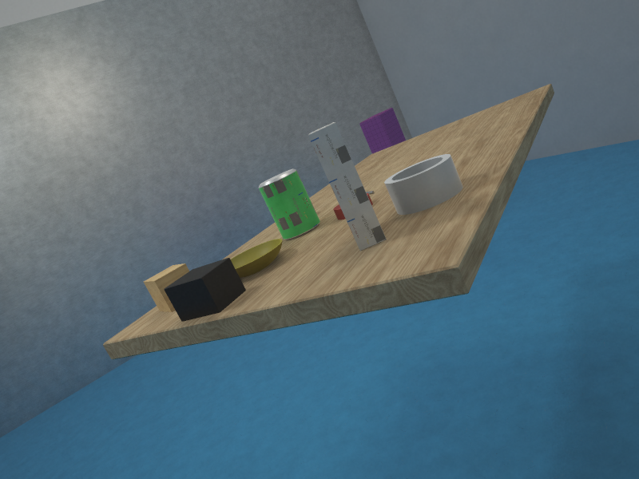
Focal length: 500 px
The bowl at (254,255) sits 32.3 inches from the camera.
The depth of the can at (289,204) is 33.5 inches.
The box at (347,186) sits 23.5 inches from the camera.
In this image, the depth of the point at (422,205) is roughly 26.2 inches.
Of the two, the point at (593,402) and the point at (405,326), the farther is the point at (405,326).
